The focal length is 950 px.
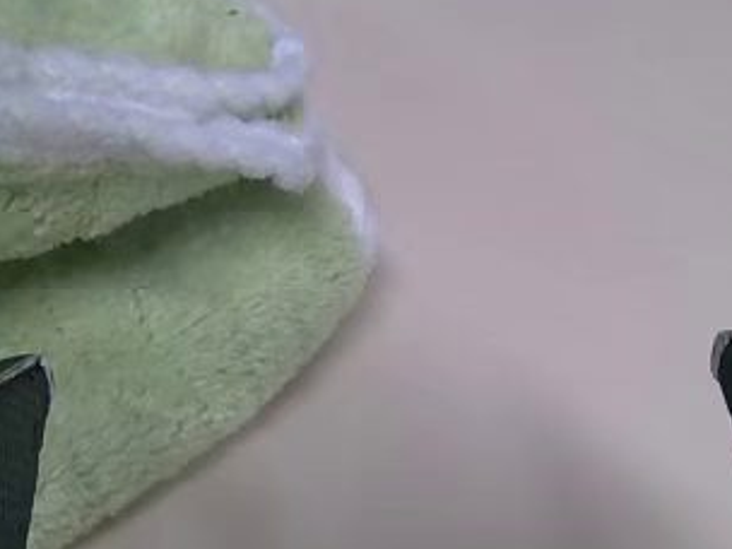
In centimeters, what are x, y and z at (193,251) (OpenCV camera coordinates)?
(-3.4, -0.5, 18.9)

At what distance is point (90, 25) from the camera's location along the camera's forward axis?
194mm

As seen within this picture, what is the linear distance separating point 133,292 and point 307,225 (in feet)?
0.13

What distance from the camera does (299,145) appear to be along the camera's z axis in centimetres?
16.8

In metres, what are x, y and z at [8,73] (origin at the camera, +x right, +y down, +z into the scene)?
(-0.051, -0.029, 0.135)

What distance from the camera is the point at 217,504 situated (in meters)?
0.17

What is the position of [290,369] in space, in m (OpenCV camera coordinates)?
(-0.015, 0.019, 0.188)

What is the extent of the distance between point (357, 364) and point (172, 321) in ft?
0.13

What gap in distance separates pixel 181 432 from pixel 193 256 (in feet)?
0.12

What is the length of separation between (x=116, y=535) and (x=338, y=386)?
5.5 cm

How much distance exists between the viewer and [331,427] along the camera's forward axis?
18.5 centimetres

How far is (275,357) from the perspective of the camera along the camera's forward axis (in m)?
0.19

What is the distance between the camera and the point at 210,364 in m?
0.18

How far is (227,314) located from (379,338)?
0.121 feet

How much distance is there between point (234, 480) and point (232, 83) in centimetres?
7.1

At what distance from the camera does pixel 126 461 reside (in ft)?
0.54

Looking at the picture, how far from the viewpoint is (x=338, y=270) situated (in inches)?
7.77

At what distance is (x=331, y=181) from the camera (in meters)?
0.20
